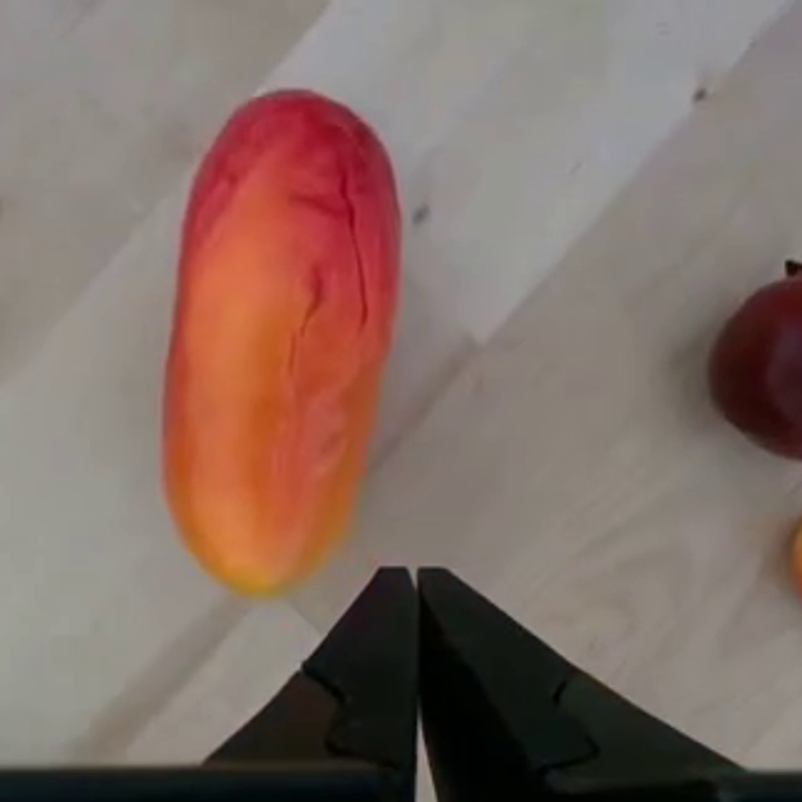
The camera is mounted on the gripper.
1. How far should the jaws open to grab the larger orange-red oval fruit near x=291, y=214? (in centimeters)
4.7cm
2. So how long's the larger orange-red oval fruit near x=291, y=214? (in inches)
4.5in
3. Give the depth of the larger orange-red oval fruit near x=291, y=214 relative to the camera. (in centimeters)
17.2cm
